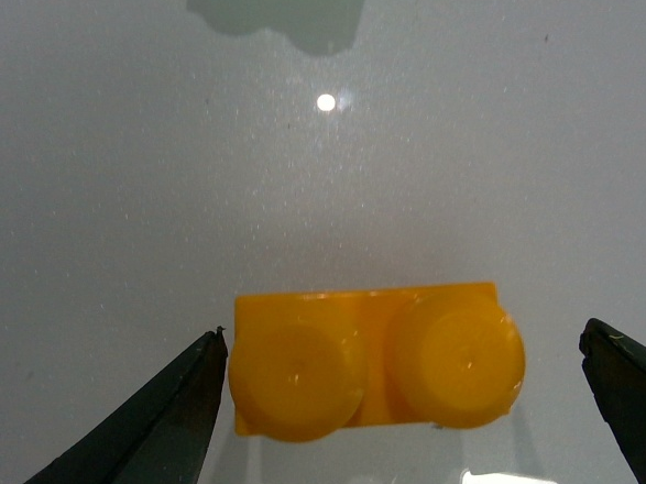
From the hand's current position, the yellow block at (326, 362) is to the left.
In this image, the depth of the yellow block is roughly 79 mm.
